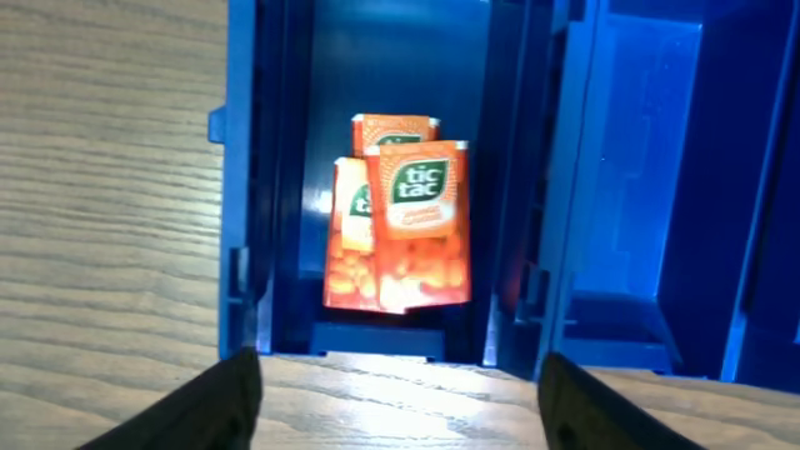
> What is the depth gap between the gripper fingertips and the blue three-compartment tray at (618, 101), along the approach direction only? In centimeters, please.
about 13.9 centimeters
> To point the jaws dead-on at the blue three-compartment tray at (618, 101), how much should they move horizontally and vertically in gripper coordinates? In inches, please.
right: 4.0 inches / up: 1.6 inches
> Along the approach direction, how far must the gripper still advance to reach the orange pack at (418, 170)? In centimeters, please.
about 8.4 centimeters
